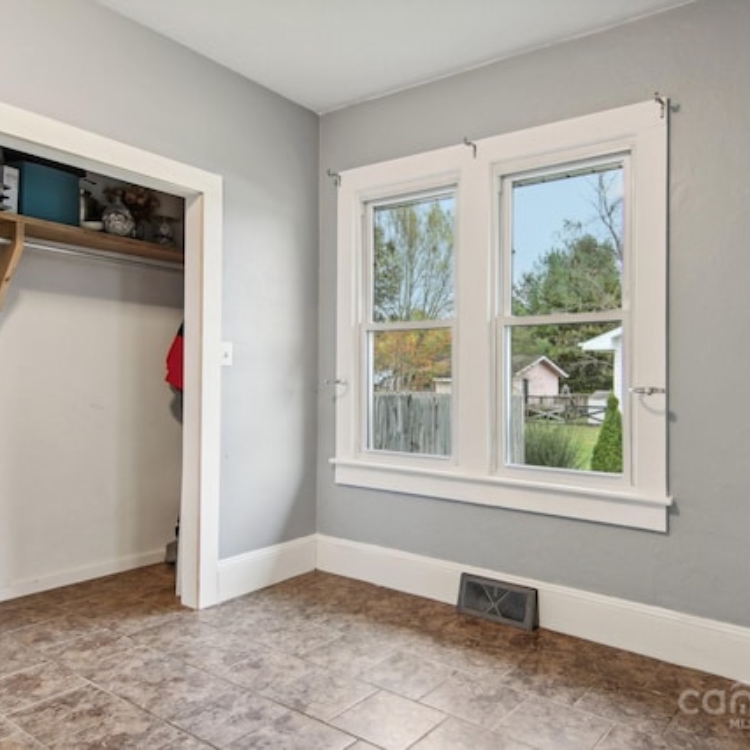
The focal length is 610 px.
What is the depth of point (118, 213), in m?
3.30
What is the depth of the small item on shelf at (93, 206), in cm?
333.3
